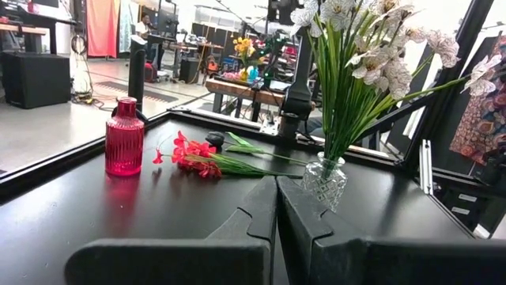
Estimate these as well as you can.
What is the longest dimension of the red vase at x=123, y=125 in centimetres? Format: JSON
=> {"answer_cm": 13.1}
